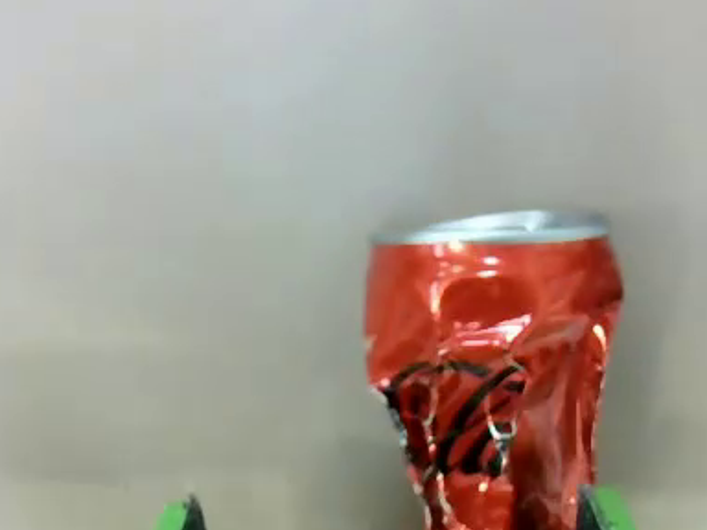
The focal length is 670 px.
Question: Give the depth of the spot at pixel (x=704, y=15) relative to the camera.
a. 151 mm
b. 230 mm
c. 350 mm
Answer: a

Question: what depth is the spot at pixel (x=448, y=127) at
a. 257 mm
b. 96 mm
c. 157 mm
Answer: c

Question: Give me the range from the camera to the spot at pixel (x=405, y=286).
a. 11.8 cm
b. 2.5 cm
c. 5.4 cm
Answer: a

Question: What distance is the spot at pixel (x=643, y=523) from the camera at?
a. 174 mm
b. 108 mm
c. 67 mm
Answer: a

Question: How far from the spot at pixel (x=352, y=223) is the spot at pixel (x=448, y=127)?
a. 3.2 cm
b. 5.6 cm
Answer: a

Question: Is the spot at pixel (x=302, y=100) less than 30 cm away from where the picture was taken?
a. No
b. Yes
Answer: b

